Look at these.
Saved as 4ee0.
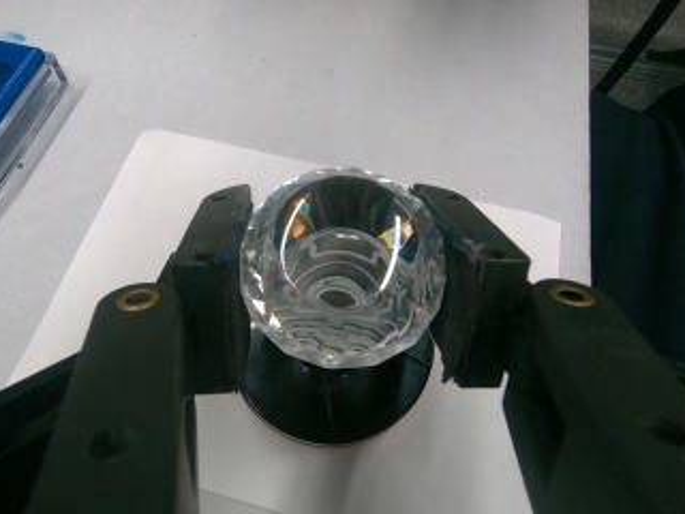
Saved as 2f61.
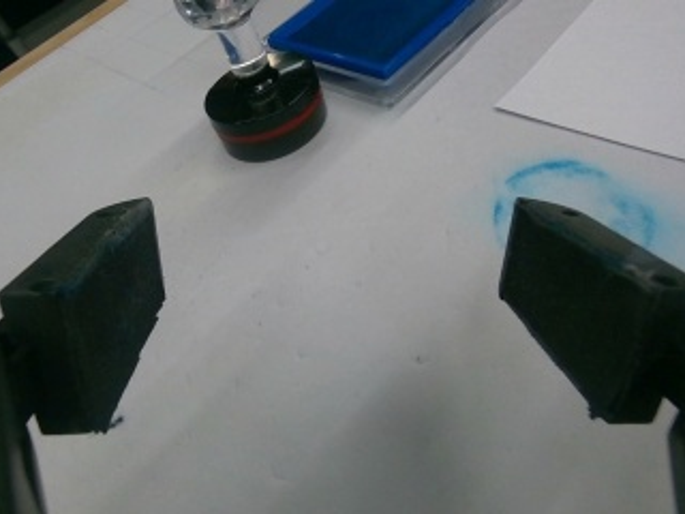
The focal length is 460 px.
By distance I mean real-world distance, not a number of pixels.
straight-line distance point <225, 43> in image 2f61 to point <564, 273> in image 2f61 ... 154 millimetres
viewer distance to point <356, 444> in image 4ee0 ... 122 millimetres
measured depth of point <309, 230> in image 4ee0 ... 102 millimetres
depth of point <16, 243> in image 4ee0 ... 138 millimetres
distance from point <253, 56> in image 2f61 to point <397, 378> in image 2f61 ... 137 millimetres
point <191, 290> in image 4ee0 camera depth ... 79 millimetres
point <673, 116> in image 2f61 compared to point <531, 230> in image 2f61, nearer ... point <531, 230> in image 2f61
